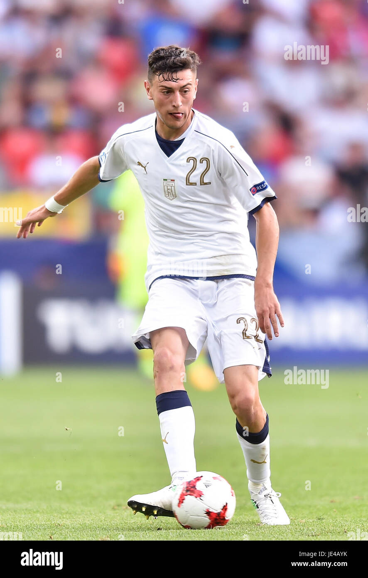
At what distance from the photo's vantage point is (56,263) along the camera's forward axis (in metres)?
22.4

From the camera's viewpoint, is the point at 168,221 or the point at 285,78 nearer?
the point at 168,221

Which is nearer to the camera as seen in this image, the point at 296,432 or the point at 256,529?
the point at 256,529

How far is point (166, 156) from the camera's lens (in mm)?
7922

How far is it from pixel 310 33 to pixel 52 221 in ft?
22.6

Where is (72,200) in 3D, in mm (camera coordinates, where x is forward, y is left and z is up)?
(8930, 590, 471)

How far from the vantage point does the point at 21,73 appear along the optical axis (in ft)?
88.9

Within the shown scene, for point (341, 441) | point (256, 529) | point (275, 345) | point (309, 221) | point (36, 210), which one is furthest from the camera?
point (309, 221)

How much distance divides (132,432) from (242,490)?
4.17 m

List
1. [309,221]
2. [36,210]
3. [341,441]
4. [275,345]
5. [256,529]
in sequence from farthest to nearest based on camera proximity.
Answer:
[309,221] > [275,345] > [341,441] > [36,210] > [256,529]

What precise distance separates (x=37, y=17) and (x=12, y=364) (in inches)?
322

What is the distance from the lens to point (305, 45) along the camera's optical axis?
93.9 ft

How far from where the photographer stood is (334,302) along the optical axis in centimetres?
2222

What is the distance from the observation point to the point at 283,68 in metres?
27.8

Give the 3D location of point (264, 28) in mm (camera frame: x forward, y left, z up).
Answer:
(28016, -1347, 4345)

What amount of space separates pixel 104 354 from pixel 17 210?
2967 millimetres

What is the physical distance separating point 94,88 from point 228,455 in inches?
627

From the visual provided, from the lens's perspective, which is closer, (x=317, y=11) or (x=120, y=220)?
(x=120, y=220)

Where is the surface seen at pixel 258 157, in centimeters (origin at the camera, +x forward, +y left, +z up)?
(2639, -116, 206)

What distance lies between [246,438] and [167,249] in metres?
1.00

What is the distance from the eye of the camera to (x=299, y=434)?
13.8 meters

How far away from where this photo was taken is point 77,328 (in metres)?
21.6

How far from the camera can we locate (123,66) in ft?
90.6
